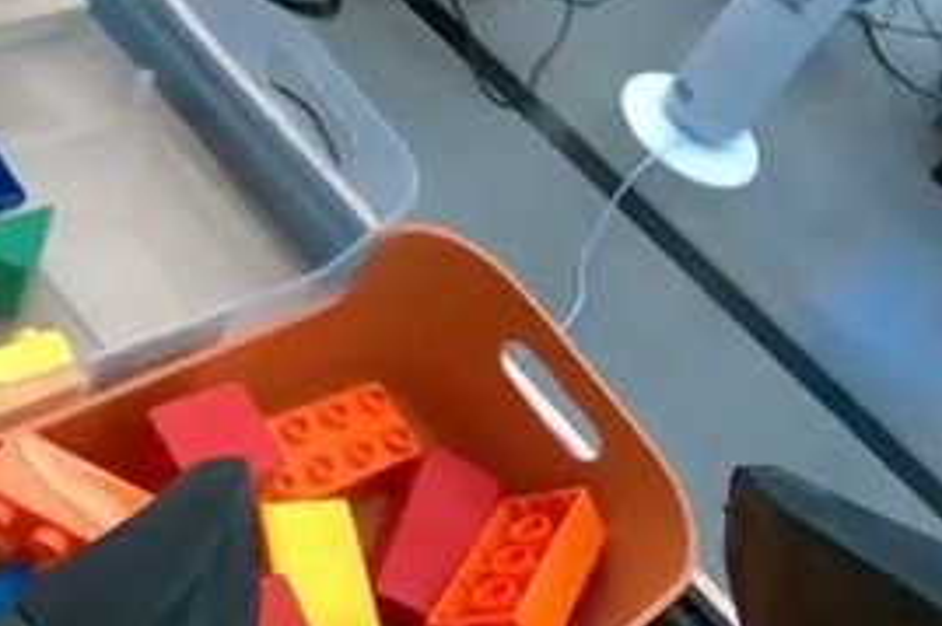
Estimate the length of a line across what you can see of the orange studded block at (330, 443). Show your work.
True span: about 3.2 cm
Edge pixels: (314, 402), (349, 490)
Span in the image = sqrt((349 - 314)^2 + (490 - 402)^2) = 95 px
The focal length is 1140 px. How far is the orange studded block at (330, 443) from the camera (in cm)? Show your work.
Distance = focal length * true span / span in the image = 1140 * 3.2 / 95 = 38.4 cm
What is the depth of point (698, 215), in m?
2.093
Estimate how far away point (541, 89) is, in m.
2.142
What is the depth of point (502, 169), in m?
1.957
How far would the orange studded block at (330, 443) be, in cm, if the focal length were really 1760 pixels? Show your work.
Distance = focal length * true span / span in the image = 1760 * 3.2 / 95 = 59.3 cm
